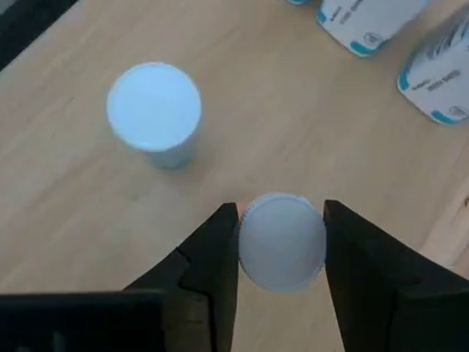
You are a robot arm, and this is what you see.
### Does the small white-capped bottle measure wider than 4 centimetres across?
No

### How far away does the small white-capped bottle sit from the point where this was shot in centimetres? No need to be exact.
10

